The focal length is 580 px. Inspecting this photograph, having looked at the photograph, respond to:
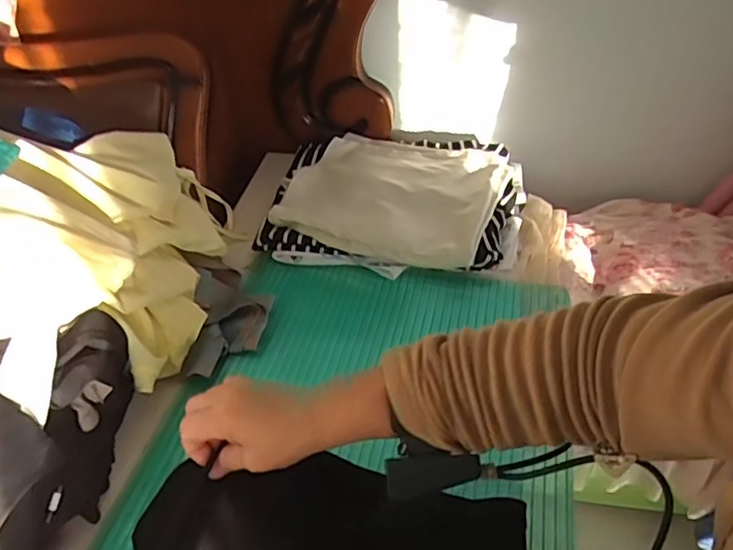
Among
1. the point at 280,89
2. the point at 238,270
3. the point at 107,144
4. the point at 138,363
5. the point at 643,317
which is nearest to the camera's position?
the point at 643,317

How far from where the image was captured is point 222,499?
476mm

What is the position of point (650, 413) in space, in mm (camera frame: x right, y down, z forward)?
(161, 79, 329)

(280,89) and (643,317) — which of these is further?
(280,89)

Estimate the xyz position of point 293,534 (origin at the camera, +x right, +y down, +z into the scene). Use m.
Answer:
(-0.059, 0.210, 0.469)

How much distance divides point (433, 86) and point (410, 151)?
0.215 metres

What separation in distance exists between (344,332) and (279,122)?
381 mm

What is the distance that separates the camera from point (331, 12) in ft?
2.508

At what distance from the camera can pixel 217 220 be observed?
824 millimetres

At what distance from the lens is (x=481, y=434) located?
41.1 cm

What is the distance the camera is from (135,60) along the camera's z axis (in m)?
0.754

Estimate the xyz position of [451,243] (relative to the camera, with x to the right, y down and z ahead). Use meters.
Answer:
(0.109, -0.041, 0.741)

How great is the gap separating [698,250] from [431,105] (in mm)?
582

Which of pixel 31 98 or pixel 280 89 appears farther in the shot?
pixel 280 89

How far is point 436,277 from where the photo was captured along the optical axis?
2.498 ft

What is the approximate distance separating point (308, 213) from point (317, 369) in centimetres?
22.9

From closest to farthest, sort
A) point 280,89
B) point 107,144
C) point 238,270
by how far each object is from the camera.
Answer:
point 107,144 → point 238,270 → point 280,89

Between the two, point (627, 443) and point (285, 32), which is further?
point (285, 32)

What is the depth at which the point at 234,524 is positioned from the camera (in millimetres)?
468

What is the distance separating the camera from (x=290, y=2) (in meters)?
0.798

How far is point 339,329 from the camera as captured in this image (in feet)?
2.680

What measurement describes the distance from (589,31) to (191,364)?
0.563 meters

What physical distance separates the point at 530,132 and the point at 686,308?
2.199 feet
